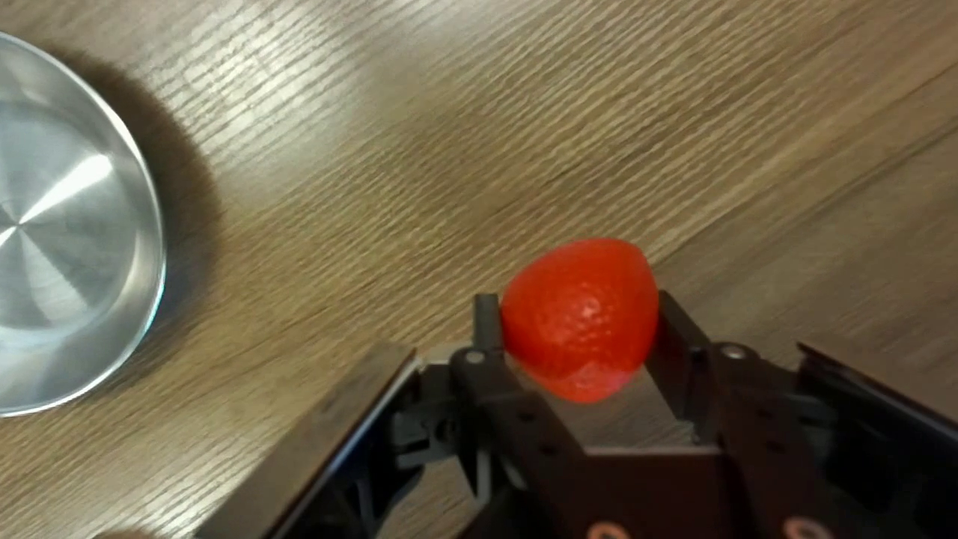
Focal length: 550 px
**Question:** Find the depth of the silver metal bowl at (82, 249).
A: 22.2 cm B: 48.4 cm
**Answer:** A: 22.2 cm

